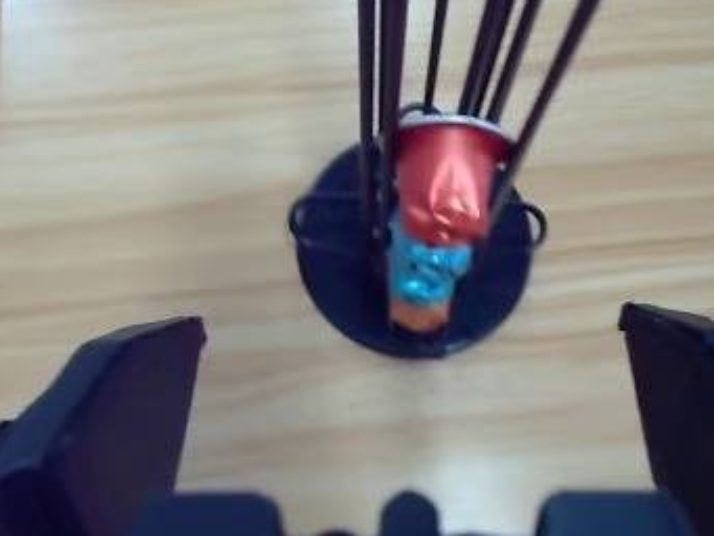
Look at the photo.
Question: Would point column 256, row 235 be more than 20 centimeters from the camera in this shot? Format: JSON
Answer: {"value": true}

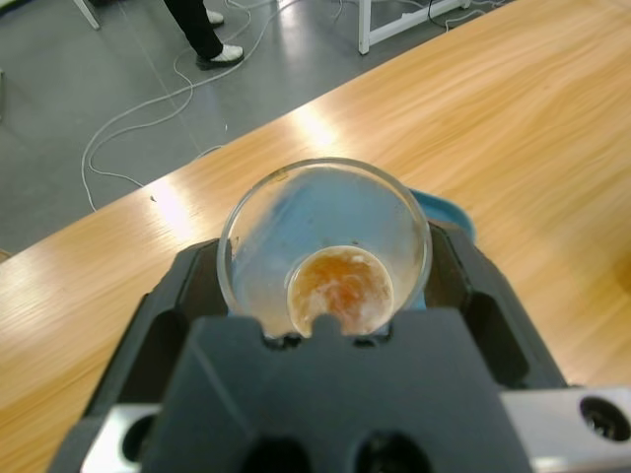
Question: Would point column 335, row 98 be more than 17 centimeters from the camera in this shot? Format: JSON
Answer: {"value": true}

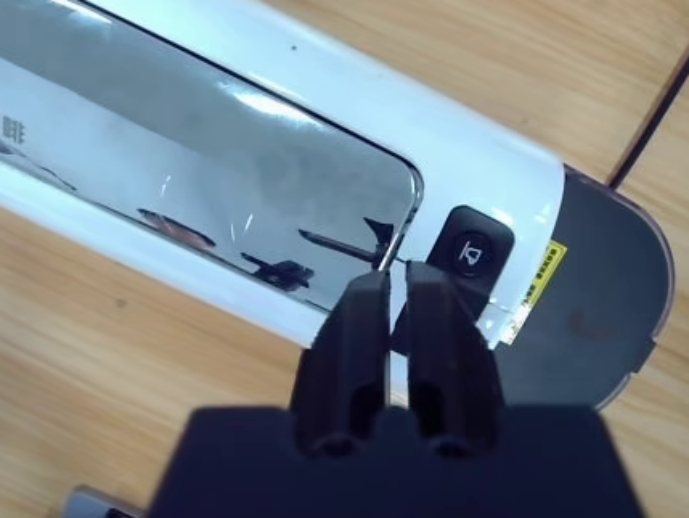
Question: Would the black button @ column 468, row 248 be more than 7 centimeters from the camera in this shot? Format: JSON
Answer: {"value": true}

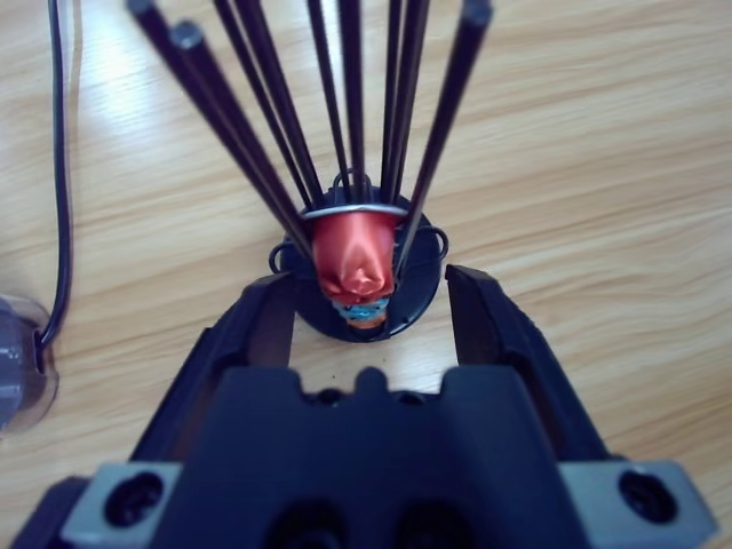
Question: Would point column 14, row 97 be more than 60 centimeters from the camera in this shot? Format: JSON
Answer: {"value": false}

